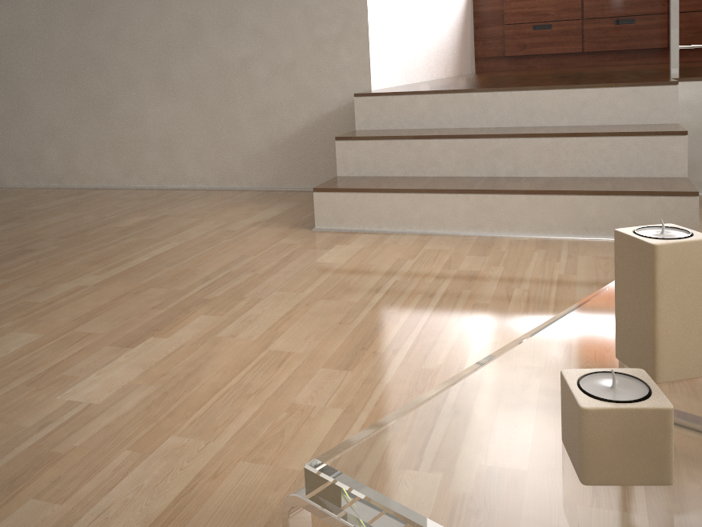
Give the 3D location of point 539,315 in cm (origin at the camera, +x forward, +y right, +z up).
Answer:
(159, 41, -11)

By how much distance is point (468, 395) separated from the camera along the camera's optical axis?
0.69m

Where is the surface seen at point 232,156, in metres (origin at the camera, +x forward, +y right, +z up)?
(3.33, -0.57, 0.51)

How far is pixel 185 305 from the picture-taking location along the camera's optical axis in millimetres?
1760

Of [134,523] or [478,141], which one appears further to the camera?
[478,141]

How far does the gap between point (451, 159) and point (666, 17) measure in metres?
3.66

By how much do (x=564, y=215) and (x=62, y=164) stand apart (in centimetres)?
268

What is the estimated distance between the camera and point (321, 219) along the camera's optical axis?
245 cm

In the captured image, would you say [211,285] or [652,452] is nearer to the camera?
[652,452]

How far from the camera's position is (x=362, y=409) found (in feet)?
3.99

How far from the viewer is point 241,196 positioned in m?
3.18

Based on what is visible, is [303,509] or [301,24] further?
[301,24]

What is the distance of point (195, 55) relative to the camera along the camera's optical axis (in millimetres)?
3245

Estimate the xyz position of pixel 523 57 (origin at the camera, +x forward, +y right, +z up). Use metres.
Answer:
(5.58, 1.42, 1.67)

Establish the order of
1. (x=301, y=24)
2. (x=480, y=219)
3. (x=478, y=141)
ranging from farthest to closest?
(x=301, y=24)
(x=478, y=141)
(x=480, y=219)

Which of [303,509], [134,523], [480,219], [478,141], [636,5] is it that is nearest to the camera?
[303,509]

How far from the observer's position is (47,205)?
10.5 feet

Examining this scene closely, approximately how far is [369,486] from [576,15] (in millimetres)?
5510

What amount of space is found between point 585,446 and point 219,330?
45.0 inches

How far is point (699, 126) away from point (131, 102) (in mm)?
2575

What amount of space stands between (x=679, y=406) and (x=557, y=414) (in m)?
0.11

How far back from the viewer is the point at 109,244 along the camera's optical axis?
242 cm

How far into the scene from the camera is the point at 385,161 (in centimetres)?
257
